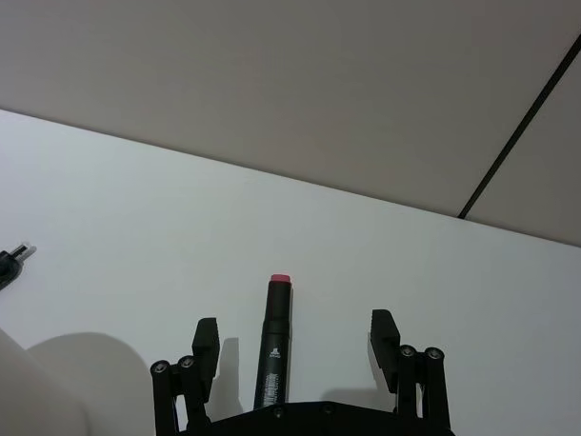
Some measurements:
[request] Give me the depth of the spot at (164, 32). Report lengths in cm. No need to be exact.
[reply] 21 centimetres
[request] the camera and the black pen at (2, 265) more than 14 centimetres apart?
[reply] Yep
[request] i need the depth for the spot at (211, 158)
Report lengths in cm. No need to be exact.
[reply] 30 centimetres
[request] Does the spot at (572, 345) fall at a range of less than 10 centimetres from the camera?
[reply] Nope
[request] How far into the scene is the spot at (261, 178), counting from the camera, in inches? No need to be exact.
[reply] 11 inches
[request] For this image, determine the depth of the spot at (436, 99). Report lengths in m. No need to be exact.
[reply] 0.20 metres
